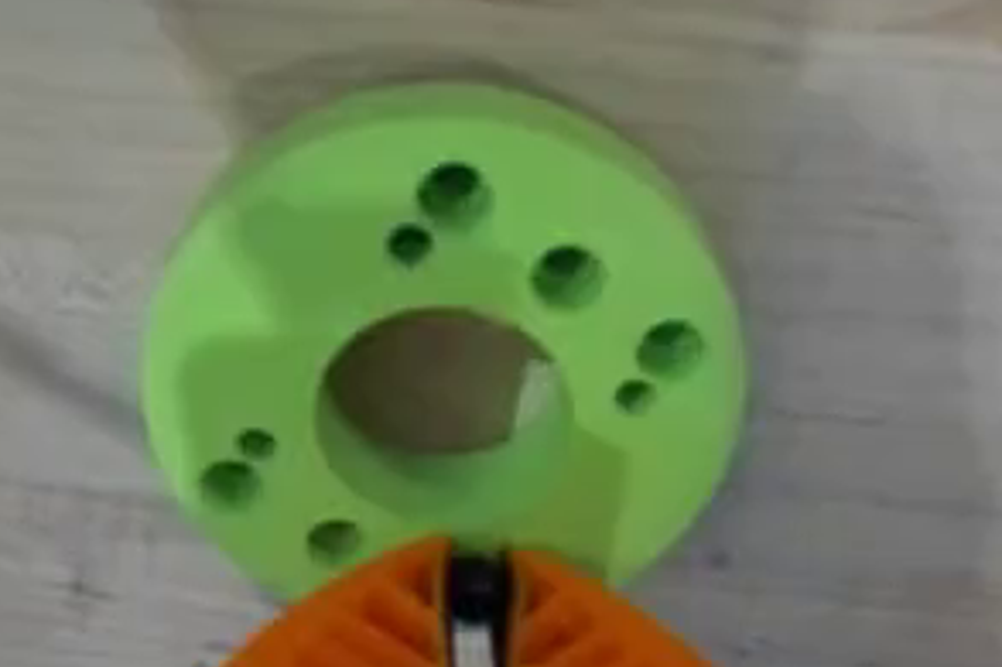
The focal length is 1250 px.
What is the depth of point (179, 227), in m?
0.188
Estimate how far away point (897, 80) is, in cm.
17.7
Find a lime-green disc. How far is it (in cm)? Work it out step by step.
Position in the image: (442, 196)
Opposite edges: (146, 348), (737, 323)
Apparent size = √((737 - 146)² + (348 - 323)²) = 592 px
Actual size ≈ 8.4 cm
Depth = focal length · actual size / apparent size = 1250 · 8.4 / 592 = 17.7 cm
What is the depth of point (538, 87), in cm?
17.6
